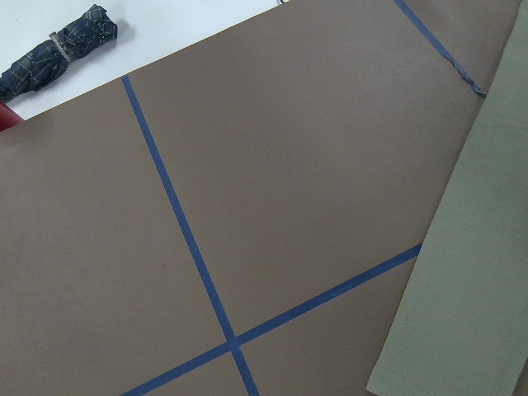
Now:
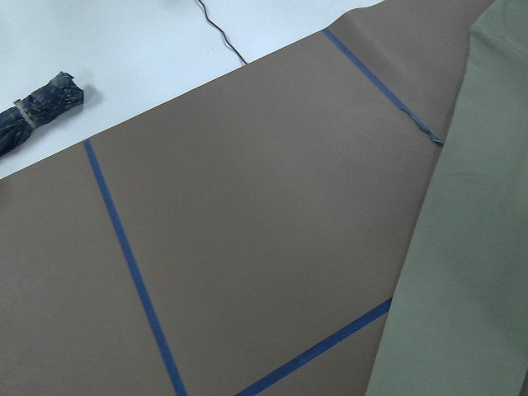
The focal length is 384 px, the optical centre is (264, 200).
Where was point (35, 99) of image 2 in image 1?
[70, 32]
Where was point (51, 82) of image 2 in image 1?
[85, 15]
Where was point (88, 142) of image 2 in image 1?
[127, 78]
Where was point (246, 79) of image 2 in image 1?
[285, 19]
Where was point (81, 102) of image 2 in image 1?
[114, 37]
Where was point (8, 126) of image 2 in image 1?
[45, 59]
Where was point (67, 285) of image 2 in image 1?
[112, 215]
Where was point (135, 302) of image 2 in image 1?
[177, 234]
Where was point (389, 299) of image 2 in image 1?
[420, 244]
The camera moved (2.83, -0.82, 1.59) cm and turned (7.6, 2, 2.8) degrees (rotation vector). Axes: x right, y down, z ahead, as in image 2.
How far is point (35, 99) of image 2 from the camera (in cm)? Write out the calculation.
Same point in image 1: (70, 32)
Lens distortion: small
With the camera's turn undone = (70, 32) rotated by (-7.6, -2, -2.8) degrees = (56, 97)
Disparity in x = 56 - 35 = 21 px
Pixels from centre = 56 - 264 = -208 px
Depth = (focal length · move right - pixels from centre · move ahead) / disparity = (384 · 2.83 - (-208) · 1.59) / 21 = (1086.72 - (-330.72)) / 21 = 1417.44 / 21 = 67.5 cm
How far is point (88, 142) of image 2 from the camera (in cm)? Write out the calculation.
Same point in image 1: (127, 78)
Lens distortion: small
With the camera's turn undone = (127, 78) rotated by (-7.6, -2, -2.8) degrees = (112, 138)
Disparity in x = 112 - 88 = 24 px
Pixels from centre = 112 - 264 = -152 px
Depth = (focal length · move right - pixels from centre · move ahead) / disparity = (384 · 2.83 - (-152) · 1.59) / 24 = (1086.72 - (-241.68)) / 24 = 1328.4 / 24 = 55.4 cm
